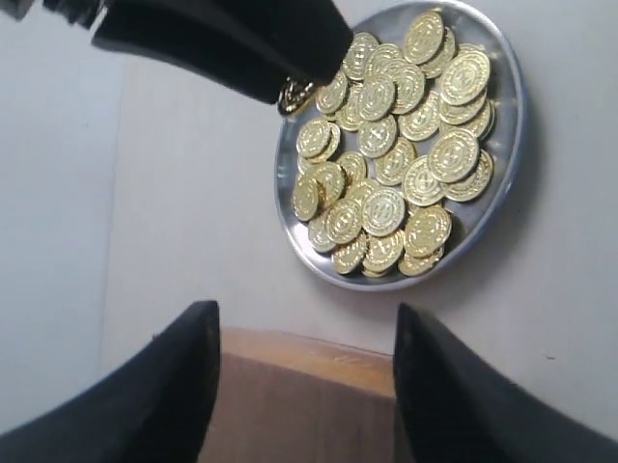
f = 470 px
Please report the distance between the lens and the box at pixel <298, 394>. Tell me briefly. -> 211 mm.
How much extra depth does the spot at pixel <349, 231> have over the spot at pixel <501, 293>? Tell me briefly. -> The gap is 73 mm.
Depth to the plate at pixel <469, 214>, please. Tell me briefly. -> Roughly 278 mm from the viewpoint.
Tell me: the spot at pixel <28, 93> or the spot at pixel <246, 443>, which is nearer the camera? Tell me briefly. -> Going with the spot at pixel <246, 443>.
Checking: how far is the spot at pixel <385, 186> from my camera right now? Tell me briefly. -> 325 mm, roughly.
